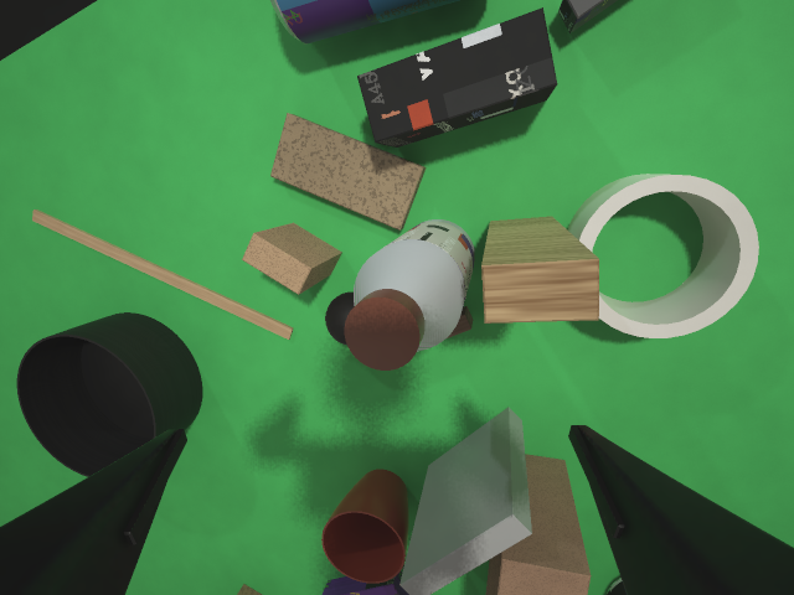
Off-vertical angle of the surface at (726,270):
0 deg
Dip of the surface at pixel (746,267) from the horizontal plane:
1 deg
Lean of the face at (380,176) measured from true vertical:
90 deg
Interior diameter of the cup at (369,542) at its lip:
61 mm
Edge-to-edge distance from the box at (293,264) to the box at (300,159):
28 mm
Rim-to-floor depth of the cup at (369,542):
61 mm
